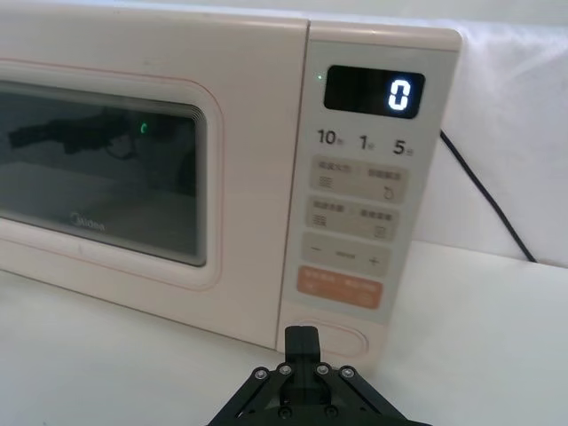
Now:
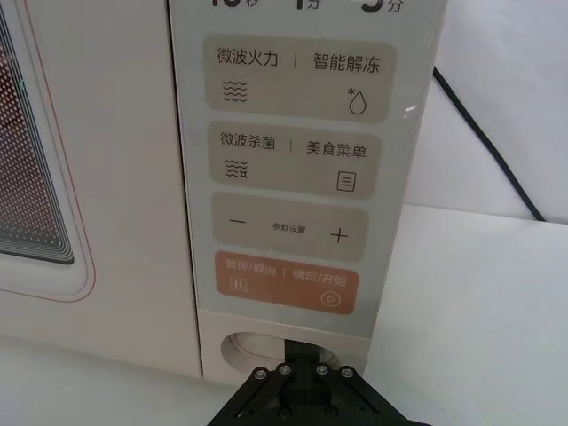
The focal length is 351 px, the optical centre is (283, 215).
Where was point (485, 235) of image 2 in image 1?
[485, 270]
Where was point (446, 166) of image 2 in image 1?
[456, 212]
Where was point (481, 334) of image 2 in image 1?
[472, 340]
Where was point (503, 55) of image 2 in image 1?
[501, 133]
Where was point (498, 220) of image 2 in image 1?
[496, 258]
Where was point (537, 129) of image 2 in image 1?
[528, 189]
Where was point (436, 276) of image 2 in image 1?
[442, 297]
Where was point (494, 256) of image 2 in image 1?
[490, 286]
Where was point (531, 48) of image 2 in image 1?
[522, 130]
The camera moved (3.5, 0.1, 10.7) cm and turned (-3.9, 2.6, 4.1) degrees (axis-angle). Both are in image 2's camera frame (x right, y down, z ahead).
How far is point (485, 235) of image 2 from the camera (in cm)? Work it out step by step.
Same point in image 1: (485, 270)
Lens distortion: small
With the camera's turn undone = (485, 270) rotated by (3.9, -2.6, -4.1) degrees = (465, 231)
Parallax in x = 465 - 485 = -20 px
Pixels from centre = 465 - 283 = 182 px
Depth = (focal length × move right - pixels from centre × move ahead) / parallax = (351 × 3.5 - 182 × 10.7) / (-20) = (1228.5 - 1947.4) / (-20) = -718.9 / (-20) = 35.9 cm
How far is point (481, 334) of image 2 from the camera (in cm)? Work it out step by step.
Same point in image 1: (472, 340)
Lens distortion: small
With the camera's turn undone = (472, 340) rotated by (3.9, -2.6, -4.1) degrees = (456, 299)
Parallax in y = 299 - 334 = -35 px
Pixels from centre = 299 - 215 = 84 px
Depth = (focal length × move down - pixels from centre × move ahead) / parallax = (351 × 0.1 - 84 × 10.7) / (-35) = (35.1 - 898.8) / (-35) = -863.7 / (-35) = 24.7 cm
